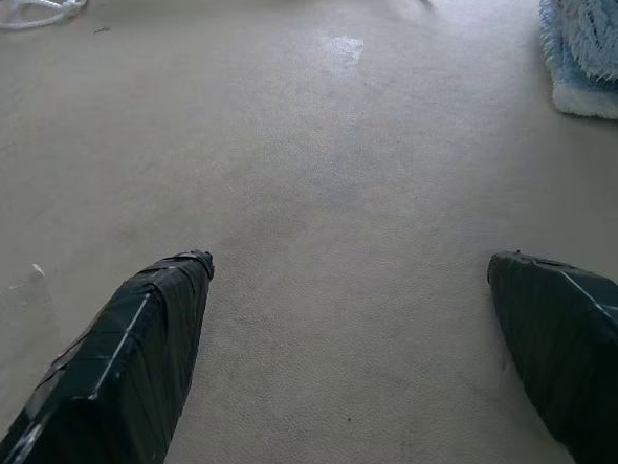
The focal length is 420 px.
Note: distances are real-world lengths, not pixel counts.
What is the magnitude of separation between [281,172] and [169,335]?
74mm

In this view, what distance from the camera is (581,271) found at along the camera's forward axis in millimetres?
75

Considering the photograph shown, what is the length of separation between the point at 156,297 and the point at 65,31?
0.661 ft

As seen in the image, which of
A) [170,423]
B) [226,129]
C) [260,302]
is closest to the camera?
[170,423]

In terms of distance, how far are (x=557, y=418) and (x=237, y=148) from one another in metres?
0.117

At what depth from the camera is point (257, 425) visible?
0.282 feet

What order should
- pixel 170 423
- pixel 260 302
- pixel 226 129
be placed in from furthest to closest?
pixel 226 129 > pixel 260 302 > pixel 170 423

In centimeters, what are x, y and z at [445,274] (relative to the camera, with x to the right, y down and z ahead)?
(3.5, 1.1, 10.7)

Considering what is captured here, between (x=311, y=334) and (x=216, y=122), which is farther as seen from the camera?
(x=216, y=122)

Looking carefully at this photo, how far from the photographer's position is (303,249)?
115 mm

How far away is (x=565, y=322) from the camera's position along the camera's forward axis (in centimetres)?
7.0

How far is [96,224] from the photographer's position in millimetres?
124

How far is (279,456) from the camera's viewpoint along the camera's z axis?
0.082 metres

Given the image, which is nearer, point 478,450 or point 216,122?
point 478,450

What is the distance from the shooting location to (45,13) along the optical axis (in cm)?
22.4

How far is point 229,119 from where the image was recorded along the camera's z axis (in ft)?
0.513

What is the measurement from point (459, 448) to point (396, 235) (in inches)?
2.15

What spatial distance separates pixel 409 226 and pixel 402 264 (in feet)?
0.044

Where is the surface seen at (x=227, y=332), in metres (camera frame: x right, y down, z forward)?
(-0.019, 0.024, 0.099)

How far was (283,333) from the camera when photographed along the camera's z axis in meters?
0.099

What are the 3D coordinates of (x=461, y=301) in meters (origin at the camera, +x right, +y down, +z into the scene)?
(0.037, 0.017, 0.102)

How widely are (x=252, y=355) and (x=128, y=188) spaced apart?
2.90 inches
